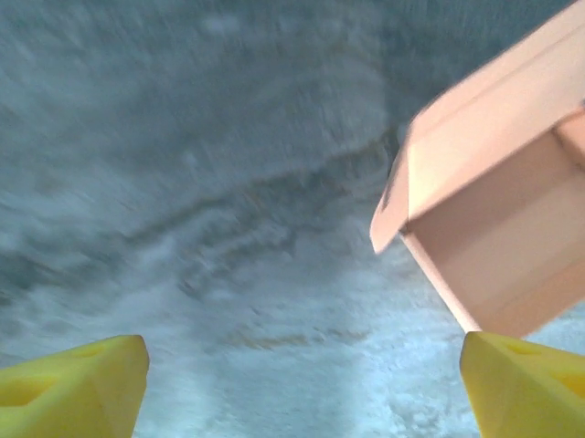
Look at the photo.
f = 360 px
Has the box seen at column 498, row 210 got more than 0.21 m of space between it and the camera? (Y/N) Y.
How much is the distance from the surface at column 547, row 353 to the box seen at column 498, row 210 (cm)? approx 23.6 cm
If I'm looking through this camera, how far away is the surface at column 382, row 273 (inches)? Around 11.4 in.
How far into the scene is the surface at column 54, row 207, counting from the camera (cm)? Roughly 30.5 cm from the viewpoint.
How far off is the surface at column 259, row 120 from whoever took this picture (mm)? Its depth is about 294 mm.
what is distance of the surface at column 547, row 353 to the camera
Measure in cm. Its depth is about 7.5 cm.
